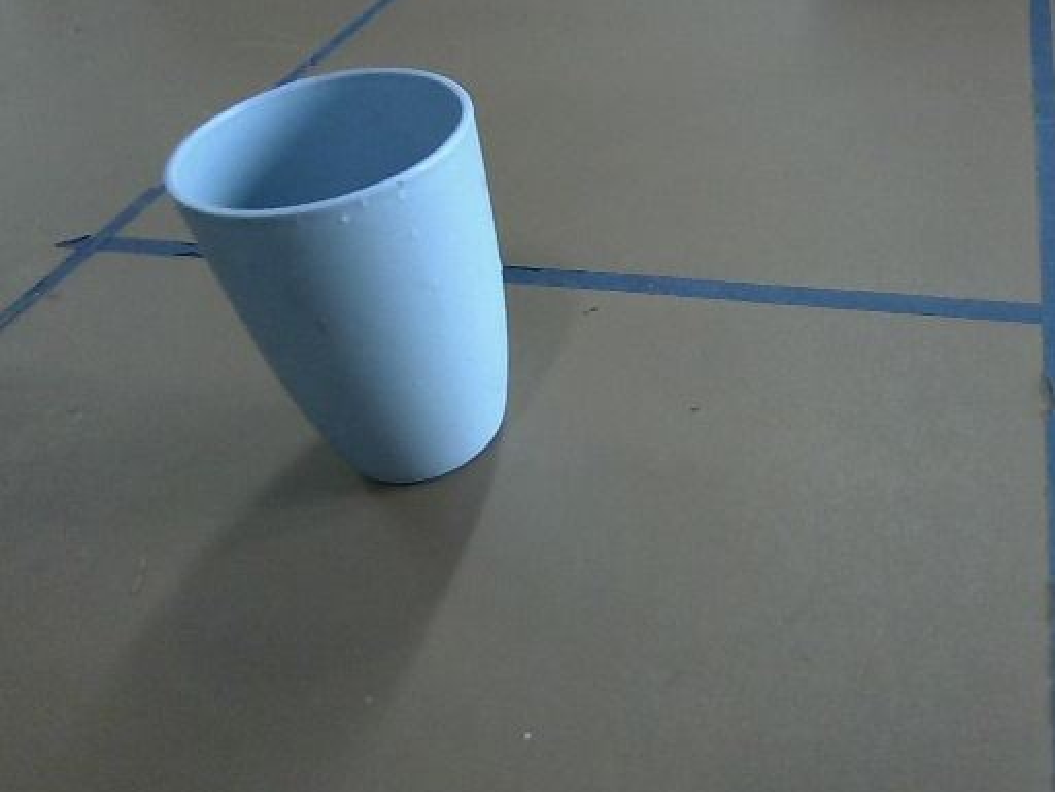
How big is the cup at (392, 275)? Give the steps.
Actual span ≈ 12.0 cm
Endpoints: (285, 86), (487, 443)
Span in pixels = √((487 − 285)² + (443 − 86)²) = 410 px
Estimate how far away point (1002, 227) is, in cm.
35.6
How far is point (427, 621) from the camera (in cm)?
25.2
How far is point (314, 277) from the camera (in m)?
0.229
